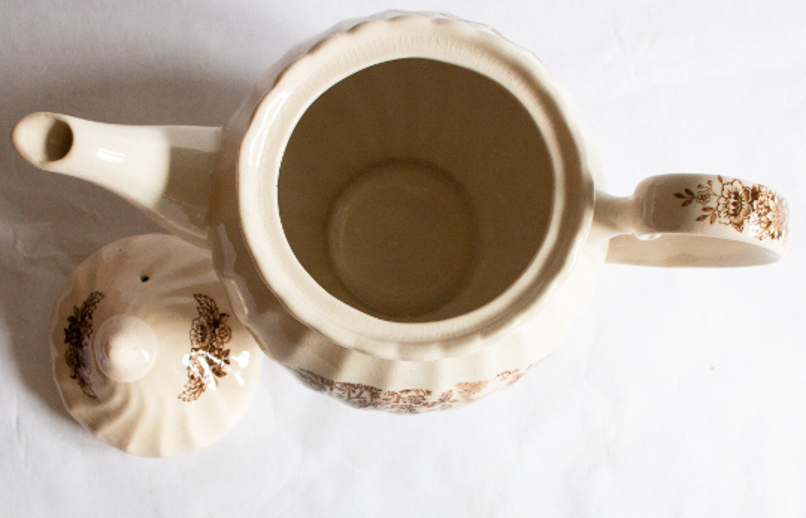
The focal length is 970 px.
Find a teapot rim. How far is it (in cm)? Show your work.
Pixel: (336, 69)
Edges: (241, 153), (590, 209)
Apparent size = sqrt((590 - 241)^2 + (209 - 153)^2) = 353 px
True size: about 10.0 cm
Distance from the camera = focal length * true size / apparent size = 970 * 10.0 / 353 = 27.5 cm
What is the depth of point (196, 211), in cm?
29.4
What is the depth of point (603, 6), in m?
0.41
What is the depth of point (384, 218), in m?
0.38
